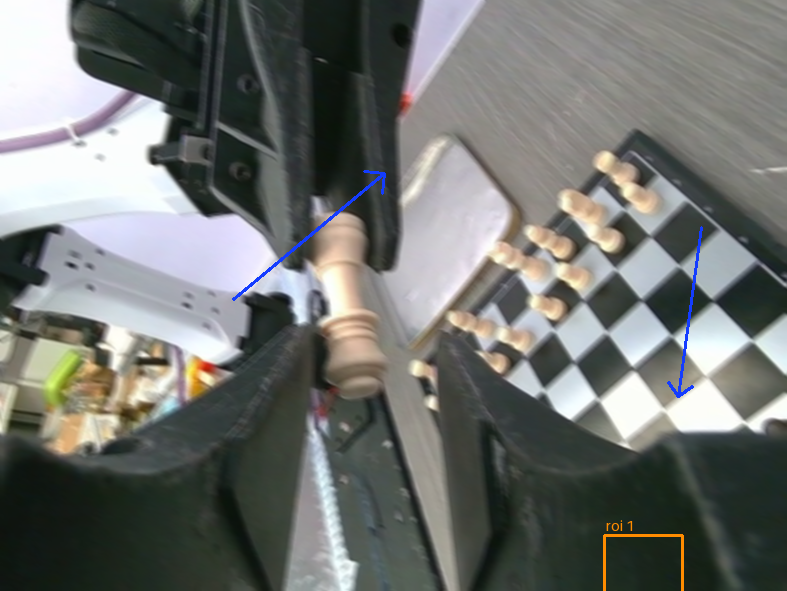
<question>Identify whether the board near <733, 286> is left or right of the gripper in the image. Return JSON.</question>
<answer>{"estimate": "right"}</answer>
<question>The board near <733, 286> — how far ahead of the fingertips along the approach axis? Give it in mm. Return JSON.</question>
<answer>{"estimate_mm": 123}</answer>
